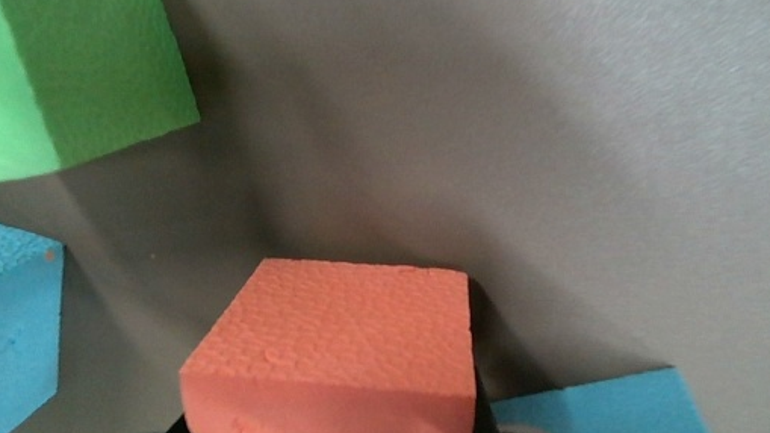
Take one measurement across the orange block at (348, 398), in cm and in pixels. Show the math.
Actual size ≈ 5.6 cm
Opposite edges: (183, 398), (474, 398)
Apparent size = 474 - 183 = 291 px
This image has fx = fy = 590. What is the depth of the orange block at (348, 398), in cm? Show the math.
Distance from the camera = focal length * actual size / apparent size = 590 * 5.6 / 291 = 11.4 cm
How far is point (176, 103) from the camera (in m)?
0.158
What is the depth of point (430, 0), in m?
0.148
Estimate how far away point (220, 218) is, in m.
0.175
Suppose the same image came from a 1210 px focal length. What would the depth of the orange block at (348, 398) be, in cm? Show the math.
Distance from the camera = focal length * actual size / apparent size = 1210 * 5.6 / 291 = 23.3 cm
